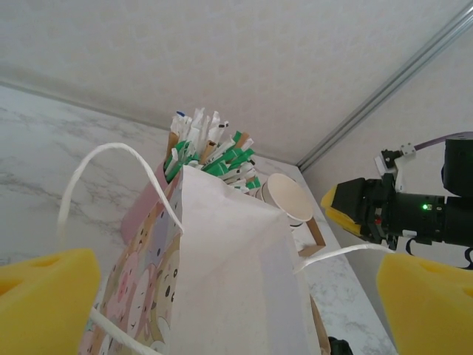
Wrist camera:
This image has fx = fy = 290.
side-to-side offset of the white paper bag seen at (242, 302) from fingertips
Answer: right: 3 mm
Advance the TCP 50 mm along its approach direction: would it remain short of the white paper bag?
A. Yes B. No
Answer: A
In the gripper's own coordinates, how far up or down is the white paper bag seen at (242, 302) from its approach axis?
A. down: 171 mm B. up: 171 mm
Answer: A
